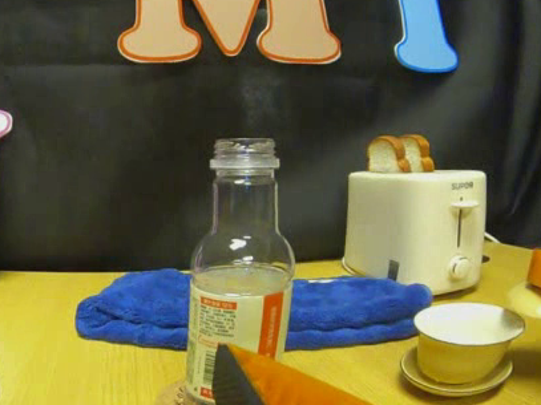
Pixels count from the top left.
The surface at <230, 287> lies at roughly 214mm from the camera.
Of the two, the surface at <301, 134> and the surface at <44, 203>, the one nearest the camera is the surface at <44, 203>.
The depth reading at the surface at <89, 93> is 538mm.
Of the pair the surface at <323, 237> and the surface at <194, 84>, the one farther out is the surface at <323, 237>.
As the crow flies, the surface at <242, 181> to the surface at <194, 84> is 411mm.
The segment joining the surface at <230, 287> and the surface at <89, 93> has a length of 456mm.
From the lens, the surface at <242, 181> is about 225mm away.
